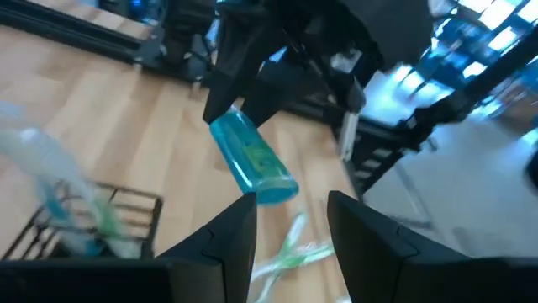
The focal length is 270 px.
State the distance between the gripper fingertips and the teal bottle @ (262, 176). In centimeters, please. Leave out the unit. 3.8
